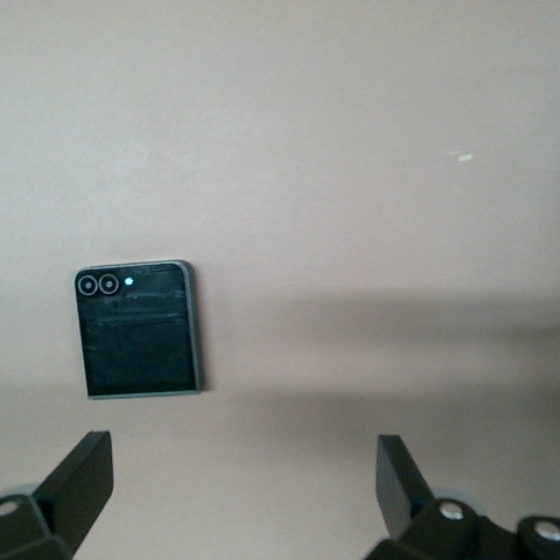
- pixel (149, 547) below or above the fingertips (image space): below
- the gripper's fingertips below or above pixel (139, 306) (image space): below
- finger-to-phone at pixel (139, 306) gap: 14.6 cm
